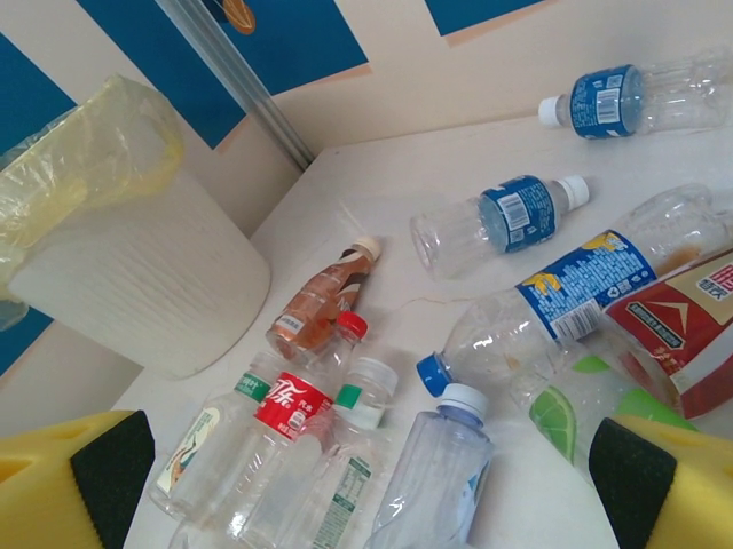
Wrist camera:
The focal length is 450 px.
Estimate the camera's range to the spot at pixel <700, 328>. 23 centimetres
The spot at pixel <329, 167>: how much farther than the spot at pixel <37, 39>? 19 centimetres
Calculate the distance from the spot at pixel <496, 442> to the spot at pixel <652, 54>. 40 centimetres
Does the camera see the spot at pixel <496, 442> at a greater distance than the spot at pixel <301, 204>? No
